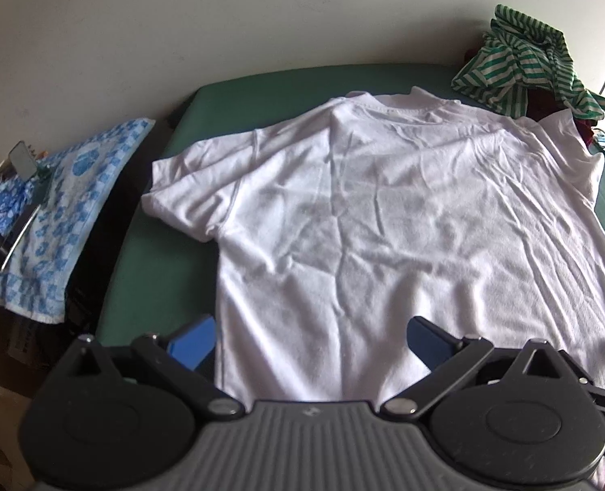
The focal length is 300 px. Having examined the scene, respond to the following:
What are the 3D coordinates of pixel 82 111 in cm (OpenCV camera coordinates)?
(-56.0, -33.7, 55.9)

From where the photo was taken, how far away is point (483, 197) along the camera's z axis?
0.287 meters

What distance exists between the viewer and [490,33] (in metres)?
0.410

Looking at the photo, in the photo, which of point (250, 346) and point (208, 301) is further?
point (208, 301)

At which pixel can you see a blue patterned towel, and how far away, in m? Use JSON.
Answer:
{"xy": [61, 227], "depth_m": 0.380}

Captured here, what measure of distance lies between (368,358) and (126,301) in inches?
9.35

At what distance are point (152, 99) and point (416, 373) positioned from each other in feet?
2.355

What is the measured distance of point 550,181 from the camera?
29.0cm

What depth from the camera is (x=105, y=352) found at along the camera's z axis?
0.080 meters

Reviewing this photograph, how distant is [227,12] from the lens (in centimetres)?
44.7

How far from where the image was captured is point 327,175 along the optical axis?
0.326m

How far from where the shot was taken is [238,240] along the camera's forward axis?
0.282 metres

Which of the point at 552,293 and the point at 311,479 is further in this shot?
the point at 552,293

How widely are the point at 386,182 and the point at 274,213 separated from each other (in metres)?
0.124

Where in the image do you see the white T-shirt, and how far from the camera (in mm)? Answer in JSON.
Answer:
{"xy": [385, 227], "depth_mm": 278}

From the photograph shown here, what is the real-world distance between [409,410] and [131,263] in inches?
12.63

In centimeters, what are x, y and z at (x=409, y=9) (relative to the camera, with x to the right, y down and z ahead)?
(21.0, -47.9, 44.2)

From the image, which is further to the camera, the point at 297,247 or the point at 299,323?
the point at 297,247

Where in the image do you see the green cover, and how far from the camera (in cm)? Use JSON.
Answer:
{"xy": [159, 260], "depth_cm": 29.4}

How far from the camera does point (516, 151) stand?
12.79 inches
